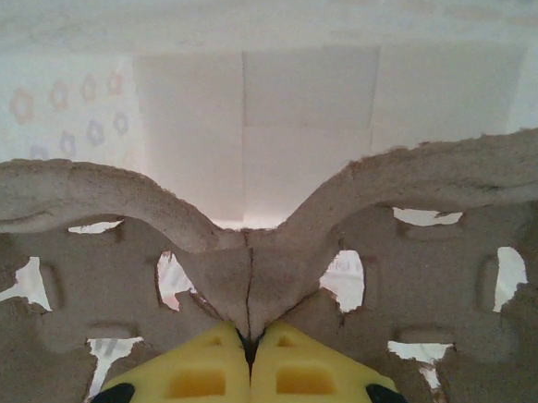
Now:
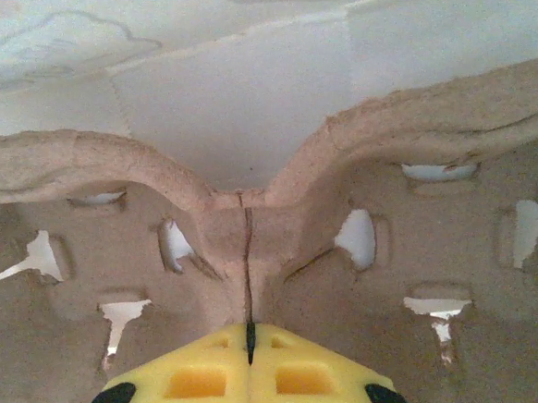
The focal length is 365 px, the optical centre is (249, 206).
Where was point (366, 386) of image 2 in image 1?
on the gripper
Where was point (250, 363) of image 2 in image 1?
on the gripper
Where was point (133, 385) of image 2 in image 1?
on the gripper
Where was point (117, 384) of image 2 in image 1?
on the gripper
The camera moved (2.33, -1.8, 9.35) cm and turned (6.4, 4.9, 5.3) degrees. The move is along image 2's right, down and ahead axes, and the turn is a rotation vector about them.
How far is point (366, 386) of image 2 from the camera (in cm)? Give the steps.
Same point in image 1: it moves with the camera, so can't triangulate
Depth by eye ≈ 6.2 cm
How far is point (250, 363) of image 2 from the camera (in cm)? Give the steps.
Same point in image 1: it moves with the camera, so can't triangulate
Depth by eye ≈ 7.0 cm
